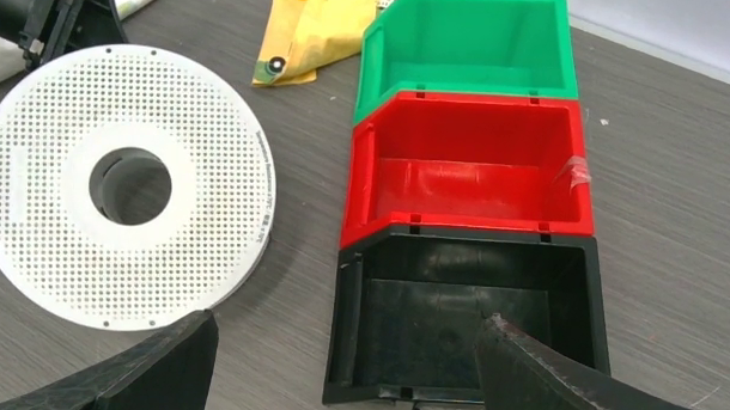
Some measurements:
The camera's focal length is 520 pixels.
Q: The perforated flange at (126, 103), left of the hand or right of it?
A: Left.
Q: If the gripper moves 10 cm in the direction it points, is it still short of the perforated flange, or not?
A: Yes.
